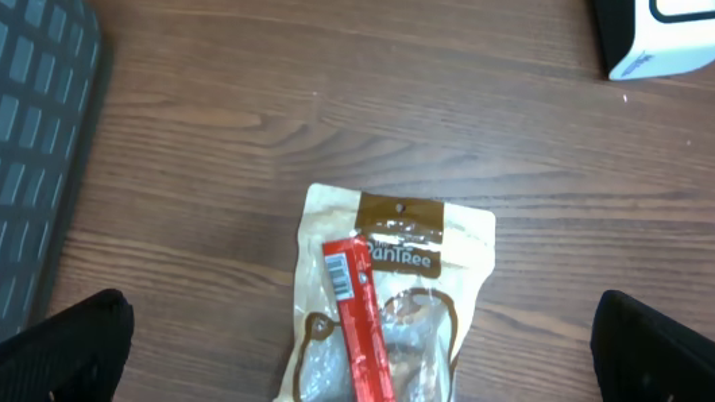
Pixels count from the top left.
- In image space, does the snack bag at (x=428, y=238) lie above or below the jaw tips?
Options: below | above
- above
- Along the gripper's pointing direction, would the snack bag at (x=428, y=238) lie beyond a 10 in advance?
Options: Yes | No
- No
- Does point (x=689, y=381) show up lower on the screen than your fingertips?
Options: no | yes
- yes
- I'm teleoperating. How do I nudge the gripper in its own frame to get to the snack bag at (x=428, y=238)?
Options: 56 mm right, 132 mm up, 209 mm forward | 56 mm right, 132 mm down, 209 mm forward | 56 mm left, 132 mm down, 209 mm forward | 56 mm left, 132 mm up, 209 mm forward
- 56 mm right, 132 mm down, 209 mm forward
